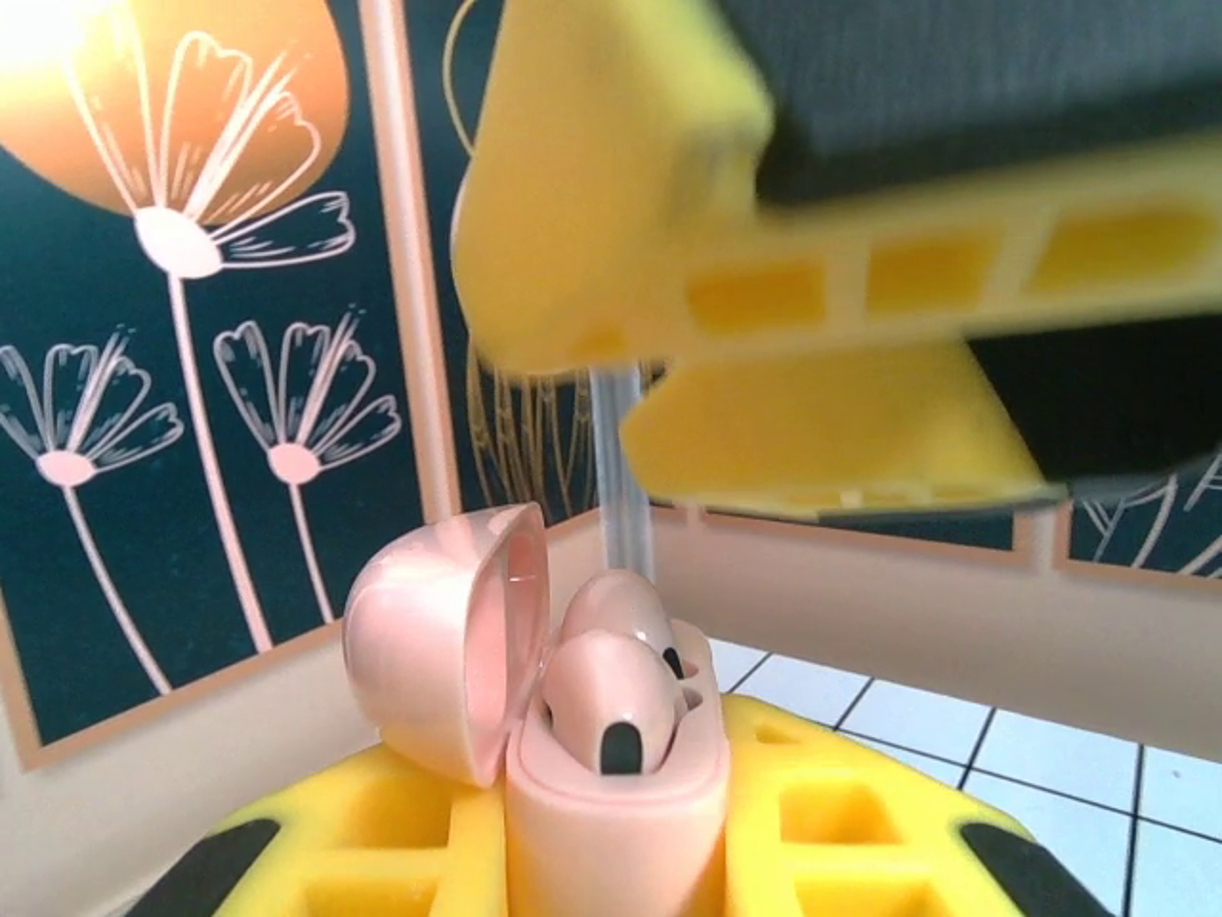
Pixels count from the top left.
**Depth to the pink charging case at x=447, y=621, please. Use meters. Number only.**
0.066

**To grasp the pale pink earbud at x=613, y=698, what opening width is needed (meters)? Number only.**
0.012

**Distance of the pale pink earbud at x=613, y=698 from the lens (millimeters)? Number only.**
63

